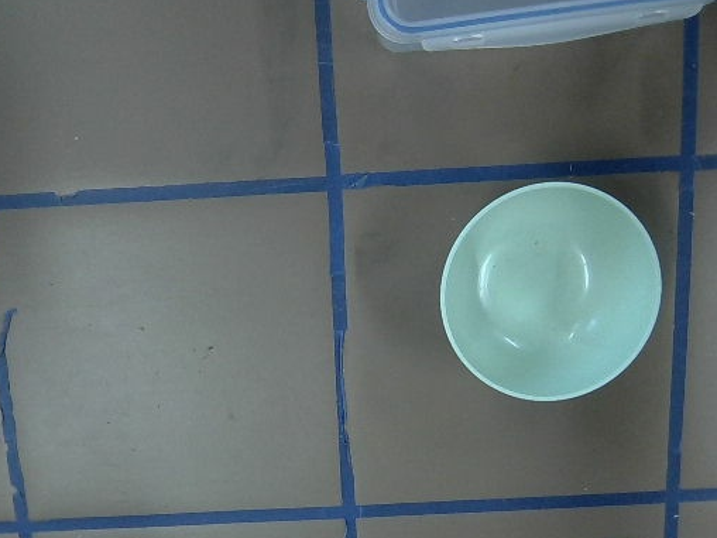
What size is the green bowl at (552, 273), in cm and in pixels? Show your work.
Physical size ≈ 13.5 cm
Edge pixels: (551, 182), (551, 400)
Size in pixels = 400 - 182 = 218 px
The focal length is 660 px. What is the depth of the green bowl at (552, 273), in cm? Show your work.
Distance = focal length · physical size / size in pixels = 660 · 13.5 / 218 = 40.9 cm
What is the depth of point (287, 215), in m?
0.45
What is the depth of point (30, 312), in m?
0.46
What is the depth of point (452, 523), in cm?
49.1
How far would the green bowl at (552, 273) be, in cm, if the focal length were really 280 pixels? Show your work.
Distance = focal length · physical size / size in pixels = 280 · 13.5 / 218 = 17.3 cm
